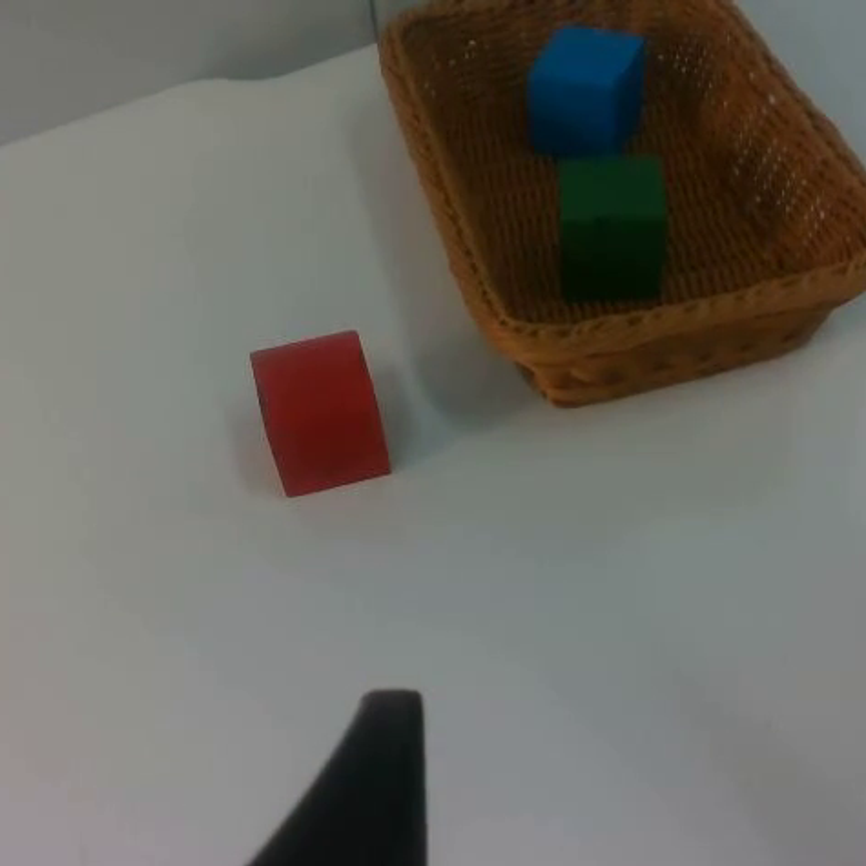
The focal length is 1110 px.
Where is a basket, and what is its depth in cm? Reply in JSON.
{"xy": [784, 228], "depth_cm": 56.2}
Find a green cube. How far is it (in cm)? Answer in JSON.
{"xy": [615, 219], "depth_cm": 51.6}
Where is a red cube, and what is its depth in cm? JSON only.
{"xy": [314, 387], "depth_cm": 48.1}
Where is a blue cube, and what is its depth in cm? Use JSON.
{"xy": [586, 77], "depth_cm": 59.0}
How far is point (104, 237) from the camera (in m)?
0.636
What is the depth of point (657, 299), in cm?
55.3
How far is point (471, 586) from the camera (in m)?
0.470
